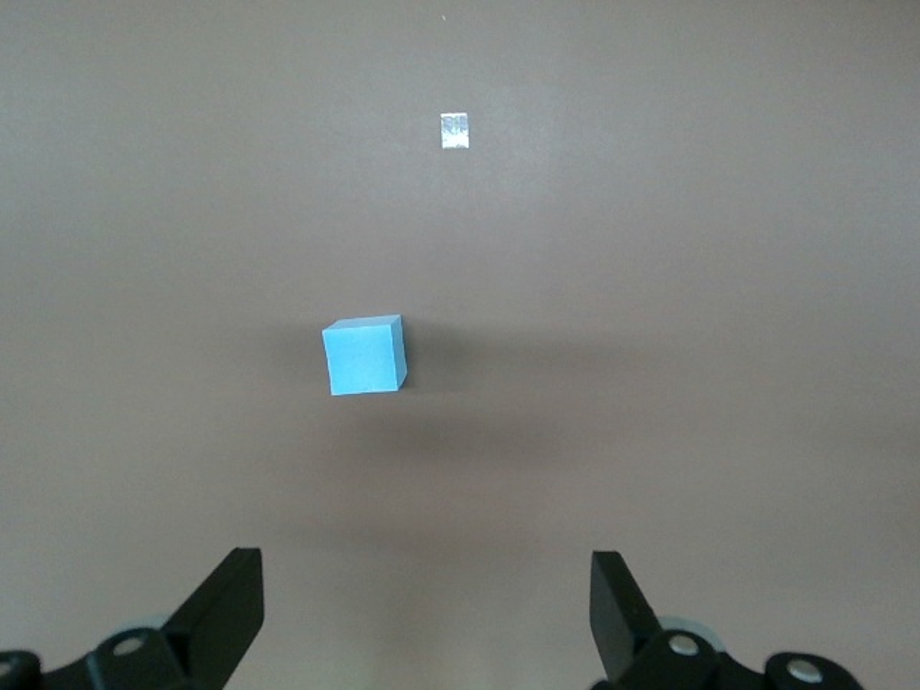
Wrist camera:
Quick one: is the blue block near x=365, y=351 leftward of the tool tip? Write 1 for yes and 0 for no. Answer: 1
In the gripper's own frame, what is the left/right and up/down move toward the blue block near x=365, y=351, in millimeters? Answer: left 75 millimeters, then up 34 millimeters
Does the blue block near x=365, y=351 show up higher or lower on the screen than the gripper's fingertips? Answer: higher
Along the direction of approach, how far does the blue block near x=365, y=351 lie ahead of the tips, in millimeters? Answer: 322 millimeters
